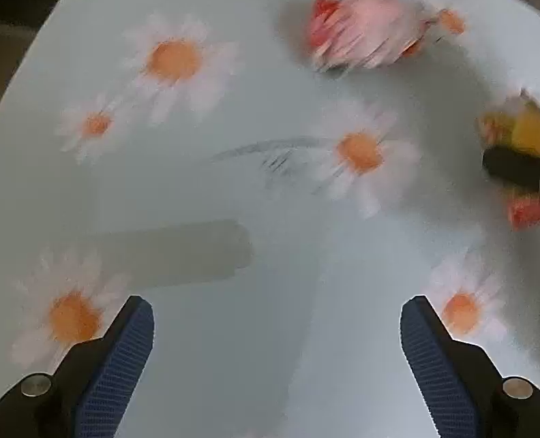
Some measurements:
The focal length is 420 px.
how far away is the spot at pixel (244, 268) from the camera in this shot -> approximately 7.2 inches
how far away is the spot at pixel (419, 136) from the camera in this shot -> approximately 8.5 inches
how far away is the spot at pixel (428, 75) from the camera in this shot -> approximately 9.0 inches
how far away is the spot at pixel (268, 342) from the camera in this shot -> approximately 7.0 inches
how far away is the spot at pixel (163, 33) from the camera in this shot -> approximately 8.0 inches
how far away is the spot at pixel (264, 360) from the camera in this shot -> approximately 6.9 inches
